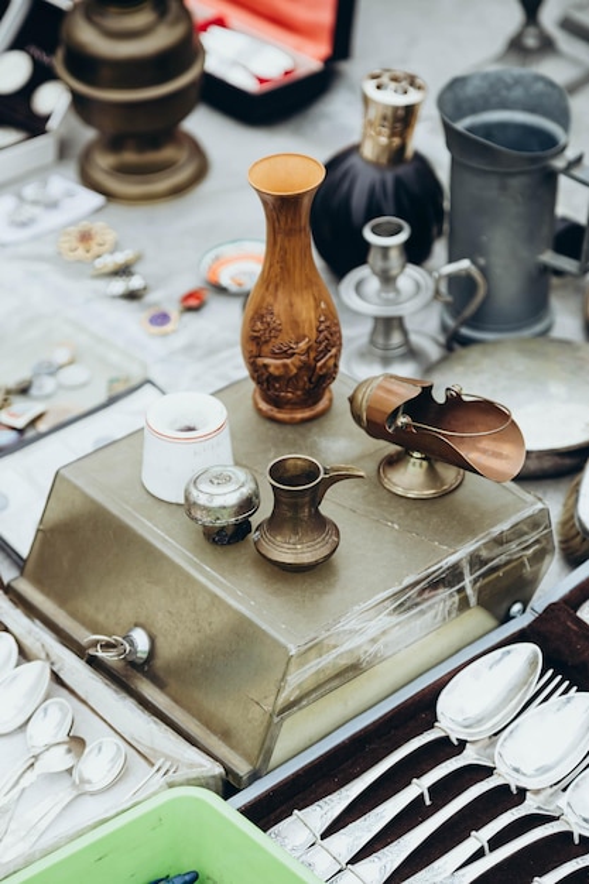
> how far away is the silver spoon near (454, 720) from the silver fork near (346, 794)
approx. 77 mm
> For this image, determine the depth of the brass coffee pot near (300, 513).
approx. 1031 mm
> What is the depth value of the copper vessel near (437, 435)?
approx. 1055 mm
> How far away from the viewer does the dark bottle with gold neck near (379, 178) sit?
approx. 1394 mm
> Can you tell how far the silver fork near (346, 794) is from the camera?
approx. 1014 mm
